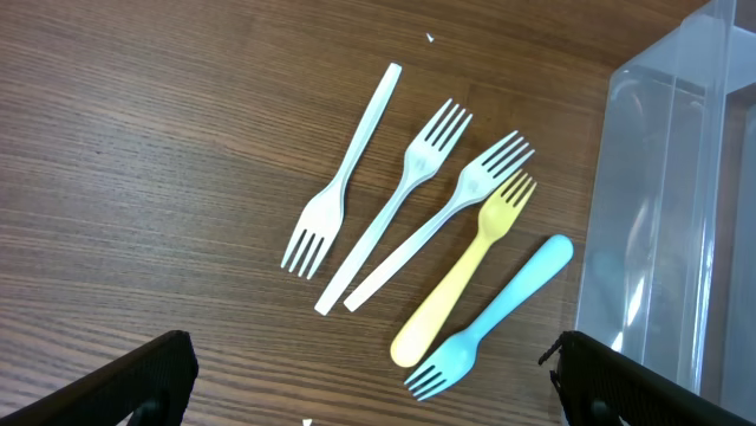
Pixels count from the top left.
Query: Along the approach axis only, how far from the fingertips to the white fork near column 429, row 149, in inches? Tell me briefly.
Result: Something like 7.7 inches.
Query: How far does the yellow utensil near column 504, row 202 sit from the gripper fingertips, in inches? Tell me briefly.
Result: About 8.3 inches from the yellow utensil near column 504, row 202.
Query: How far in front of the tool tip does the pale blue utensil handle near column 552, row 256 sit along the gripper's axis, ignoring sideways offset, in inches? Answer in a sentence.
Result: I'd say 6.5 inches.
Query: Is the pointing axis of your fingers within 1.9 inches of the white fork near column 429, row 149?
Result: Yes.
